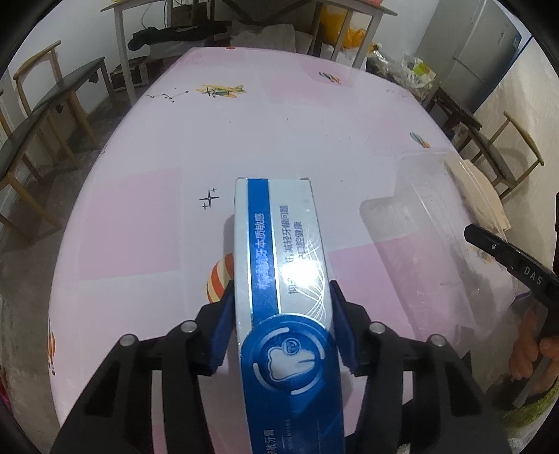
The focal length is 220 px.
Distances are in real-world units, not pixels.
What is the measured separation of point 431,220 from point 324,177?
12.9 centimetres

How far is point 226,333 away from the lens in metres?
0.08

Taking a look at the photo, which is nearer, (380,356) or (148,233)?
(380,356)

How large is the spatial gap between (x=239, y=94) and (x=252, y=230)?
22.3 cm

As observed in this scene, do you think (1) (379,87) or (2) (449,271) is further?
(1) (379,87)

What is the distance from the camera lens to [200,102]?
0.21 metres

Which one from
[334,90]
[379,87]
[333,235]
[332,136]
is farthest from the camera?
[379,87]

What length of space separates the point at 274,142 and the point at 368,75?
428mm

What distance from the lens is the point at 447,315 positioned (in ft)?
0.47

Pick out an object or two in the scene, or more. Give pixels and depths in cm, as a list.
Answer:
- tray (437, 251): 17.2 cm
- pink tabletop (157, 147): 17.1 cm

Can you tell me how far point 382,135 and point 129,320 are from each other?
33.3cm

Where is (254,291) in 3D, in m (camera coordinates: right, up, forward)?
(-0.012, -0.026, 0.096)

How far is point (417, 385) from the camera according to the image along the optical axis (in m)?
0.05

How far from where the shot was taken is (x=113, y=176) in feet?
0.49

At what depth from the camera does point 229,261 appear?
136 mm

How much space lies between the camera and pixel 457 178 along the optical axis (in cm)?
23.4

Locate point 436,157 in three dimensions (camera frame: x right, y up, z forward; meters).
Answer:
(0.253, 0.125, 0.263)

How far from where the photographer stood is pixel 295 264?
0.341ft
